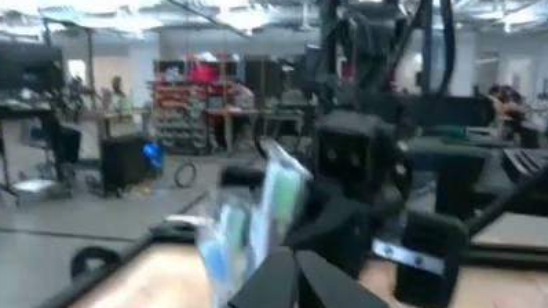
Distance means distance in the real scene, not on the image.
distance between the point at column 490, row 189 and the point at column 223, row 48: 447 centimeters
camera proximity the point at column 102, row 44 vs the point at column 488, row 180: the point at column 488, row 180
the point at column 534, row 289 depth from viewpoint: 65 centimeters
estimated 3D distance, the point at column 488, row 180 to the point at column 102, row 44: 482 centimeters
